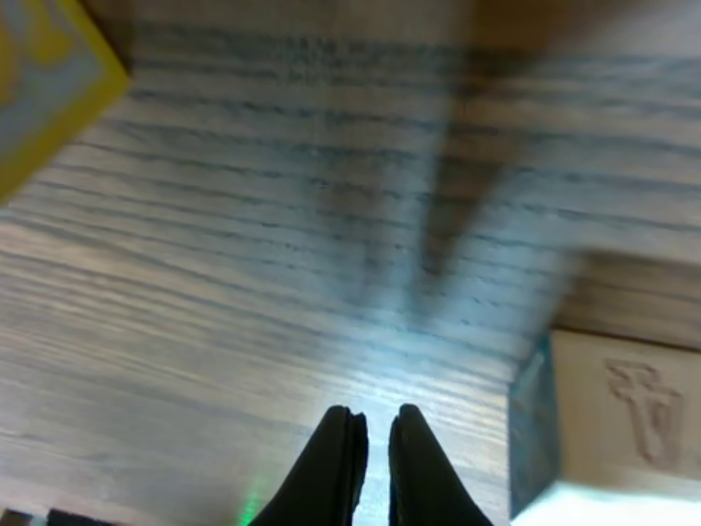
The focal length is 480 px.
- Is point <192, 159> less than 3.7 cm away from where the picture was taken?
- Nope.
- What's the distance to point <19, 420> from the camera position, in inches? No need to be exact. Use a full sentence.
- The distance from the camera to point <19, 420> is 8 in.
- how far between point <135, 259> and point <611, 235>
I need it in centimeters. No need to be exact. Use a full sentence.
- A straight line from point <135, 259> to point <611, 235> would be 9 cm long.
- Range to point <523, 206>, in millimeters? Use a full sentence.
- Point <523, 206> sits 71 mm from the camera.
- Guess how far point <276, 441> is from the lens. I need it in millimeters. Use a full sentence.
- In camera coordinates, point <276, 441> has a depth of 167 mm.
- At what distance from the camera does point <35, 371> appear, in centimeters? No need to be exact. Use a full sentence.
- The camera sees point <35, 371> at a depth of 16 cm.
